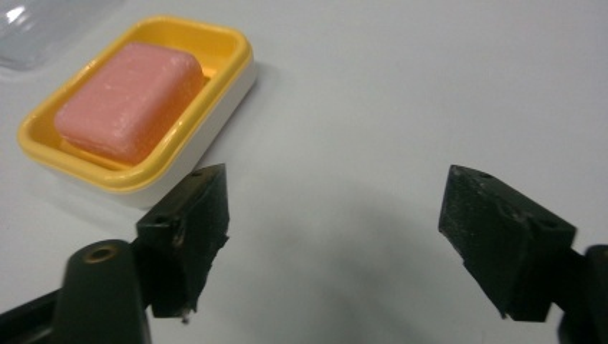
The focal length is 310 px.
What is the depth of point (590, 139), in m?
0.192
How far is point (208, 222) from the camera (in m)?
0.081
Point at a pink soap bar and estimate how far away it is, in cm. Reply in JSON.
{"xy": [116, 116], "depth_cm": 16.4}
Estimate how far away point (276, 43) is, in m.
0.258
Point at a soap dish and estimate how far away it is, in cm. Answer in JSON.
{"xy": [135, 184], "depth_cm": 15.1}
